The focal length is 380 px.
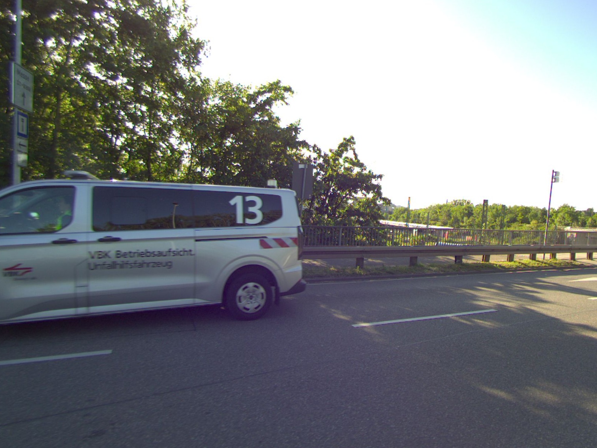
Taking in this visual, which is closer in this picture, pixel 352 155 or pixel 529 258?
pixel 529 258

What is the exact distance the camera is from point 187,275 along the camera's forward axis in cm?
533

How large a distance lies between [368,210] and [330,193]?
6.08 ft

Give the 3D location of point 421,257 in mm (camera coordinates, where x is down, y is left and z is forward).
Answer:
(1149, -4431, 13193)

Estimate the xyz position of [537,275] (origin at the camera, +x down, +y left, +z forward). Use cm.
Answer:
(144, -703, 1052)

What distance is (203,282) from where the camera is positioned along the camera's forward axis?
5387mm

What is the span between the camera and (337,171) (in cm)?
1664

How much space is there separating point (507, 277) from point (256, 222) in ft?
25.8

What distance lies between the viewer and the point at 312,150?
54.0ft

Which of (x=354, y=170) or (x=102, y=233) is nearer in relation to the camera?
(x=102, y=233)

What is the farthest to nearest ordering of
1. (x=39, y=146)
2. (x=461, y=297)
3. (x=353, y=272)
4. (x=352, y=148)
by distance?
(x=352, y=148) > (x=39, y=146) > (x=353, y=272) > (x=461, y=297)

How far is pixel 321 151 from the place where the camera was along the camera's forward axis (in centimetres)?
1624

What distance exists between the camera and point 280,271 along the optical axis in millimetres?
5779

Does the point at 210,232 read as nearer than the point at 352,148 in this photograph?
Yes

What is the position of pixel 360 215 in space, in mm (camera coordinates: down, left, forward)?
(-385, -2826, 16885)

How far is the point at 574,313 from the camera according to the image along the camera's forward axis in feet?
20.2

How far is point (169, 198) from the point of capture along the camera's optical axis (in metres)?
5.37

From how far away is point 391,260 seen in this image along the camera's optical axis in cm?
1231

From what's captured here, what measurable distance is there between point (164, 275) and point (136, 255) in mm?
413

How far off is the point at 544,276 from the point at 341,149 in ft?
34.3

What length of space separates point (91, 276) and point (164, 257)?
2.81 ft

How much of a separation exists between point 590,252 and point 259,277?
1854 cm

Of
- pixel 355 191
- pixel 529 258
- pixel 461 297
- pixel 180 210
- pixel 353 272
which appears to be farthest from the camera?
pixel 355 191
